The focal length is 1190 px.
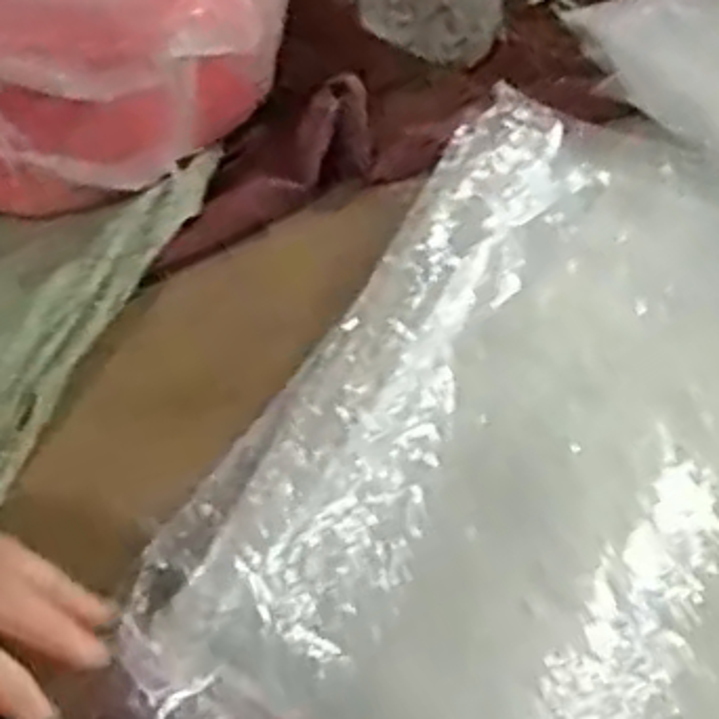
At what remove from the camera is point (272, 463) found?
531 mm

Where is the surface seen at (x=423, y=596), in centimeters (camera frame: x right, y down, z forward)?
(2.6, 9.5, 50.0)

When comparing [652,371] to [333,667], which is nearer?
[333,667]

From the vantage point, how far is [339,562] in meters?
0.502

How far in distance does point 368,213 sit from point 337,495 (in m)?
0.226

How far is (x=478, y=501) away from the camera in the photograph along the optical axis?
1.748 feet

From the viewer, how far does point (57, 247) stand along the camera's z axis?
61.8 centimetres

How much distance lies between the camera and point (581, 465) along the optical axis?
55.4cm

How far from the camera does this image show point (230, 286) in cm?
65.0

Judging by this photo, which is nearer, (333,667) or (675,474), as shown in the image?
(333,667)

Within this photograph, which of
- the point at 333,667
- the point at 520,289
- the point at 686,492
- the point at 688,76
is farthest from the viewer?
the point at 688,76

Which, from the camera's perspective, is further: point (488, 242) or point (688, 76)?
point (688, 76)

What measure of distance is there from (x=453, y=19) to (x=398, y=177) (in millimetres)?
136

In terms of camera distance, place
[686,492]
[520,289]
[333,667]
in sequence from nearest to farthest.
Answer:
[333,667] < [686,492] < [520,289]

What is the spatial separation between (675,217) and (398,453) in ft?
0.668

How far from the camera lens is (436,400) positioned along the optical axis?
0.555 meters

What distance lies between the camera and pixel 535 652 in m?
0.488

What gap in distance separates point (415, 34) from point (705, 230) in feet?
0.816

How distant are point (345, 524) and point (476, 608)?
2.46 inches

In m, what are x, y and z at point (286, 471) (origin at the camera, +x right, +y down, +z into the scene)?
(-0.032, 0.049, 0.525)

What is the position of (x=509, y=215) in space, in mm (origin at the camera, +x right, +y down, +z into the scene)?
(77, -74, 611)

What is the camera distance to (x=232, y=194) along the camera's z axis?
663mm

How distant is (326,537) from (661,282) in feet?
0.733
